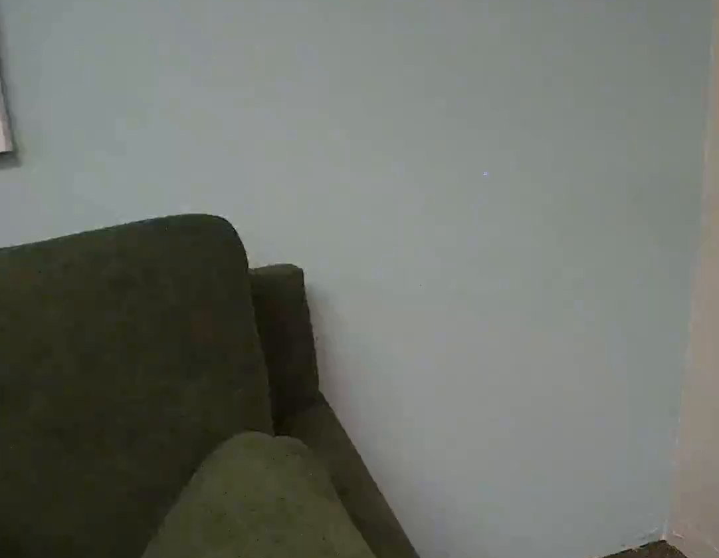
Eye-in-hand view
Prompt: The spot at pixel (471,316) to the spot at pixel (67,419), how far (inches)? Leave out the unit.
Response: 29.9

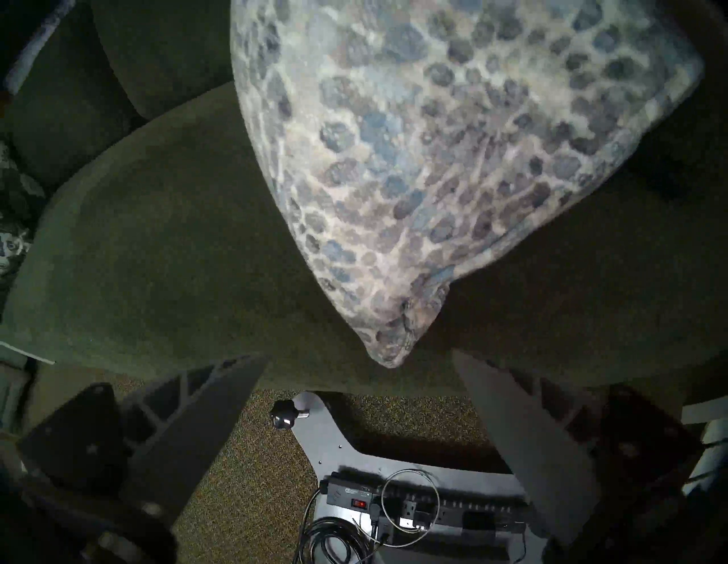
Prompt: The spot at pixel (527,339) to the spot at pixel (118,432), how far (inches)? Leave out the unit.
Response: 8.6

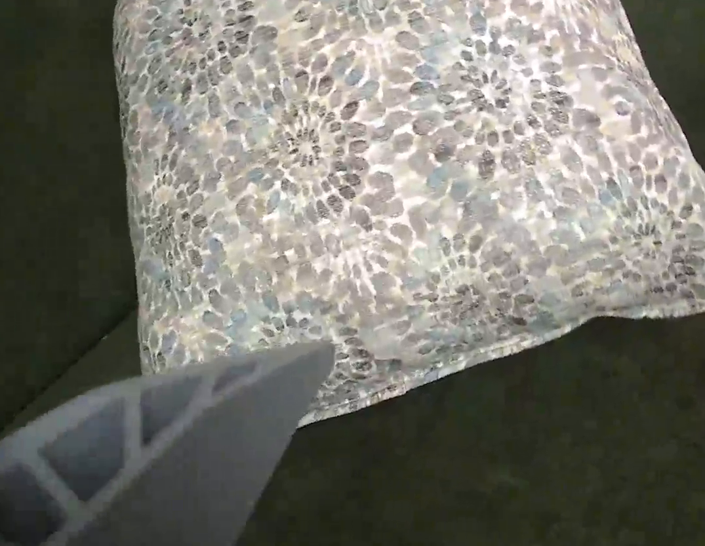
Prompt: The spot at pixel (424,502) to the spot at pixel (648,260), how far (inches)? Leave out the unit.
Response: 8.4

